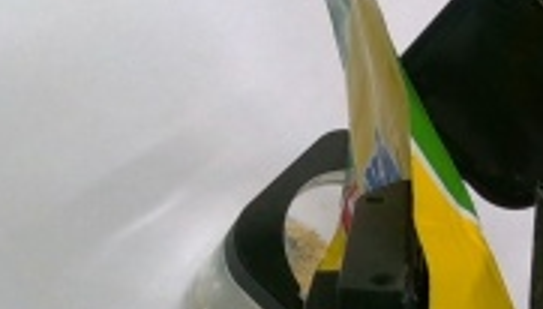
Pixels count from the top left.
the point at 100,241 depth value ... 0.282 m
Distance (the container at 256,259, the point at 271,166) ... 0.113 m
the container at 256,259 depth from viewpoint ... 0.213 m
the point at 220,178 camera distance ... 0.311 m
